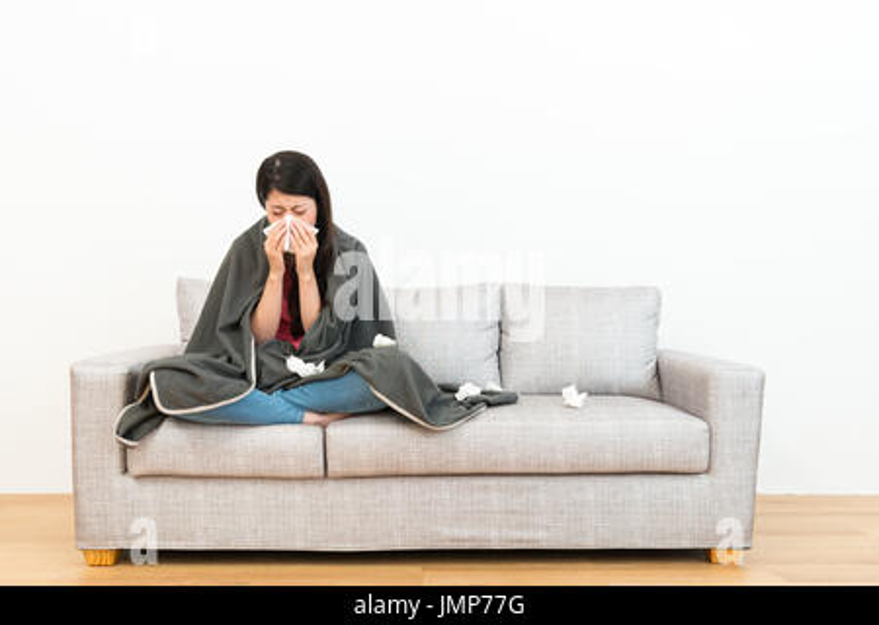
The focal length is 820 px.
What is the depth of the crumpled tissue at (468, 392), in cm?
249.6
